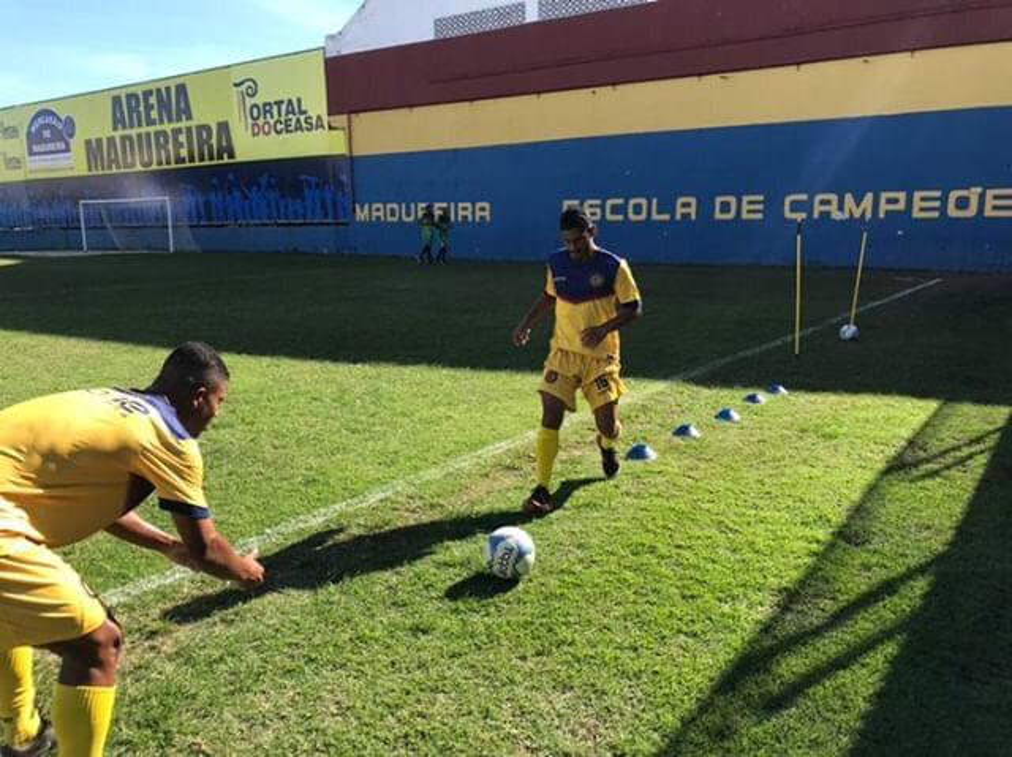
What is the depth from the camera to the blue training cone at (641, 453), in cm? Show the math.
Edge pixels: (626, 454), (657, 455)
True size across the line of sight ~ 21.9 cm
Size in the image = sqrt((657 - 626)**2 + (455 - 454)**2) = 31 px
Focal length ~ 820 px
Depth = focal length * true size / size in the image = 820 * 21.9 / 31 = 579.3 cm
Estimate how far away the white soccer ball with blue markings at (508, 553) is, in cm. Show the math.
Edge pixels: (511, 526), (511, 580)
True size across the line of sight ~ 25.9 cm
Size in the image = 580 - 526 = 54 px
Depth = focal length * true size / size in the image = 820 * 25.9 / 54 = 393.3 cm
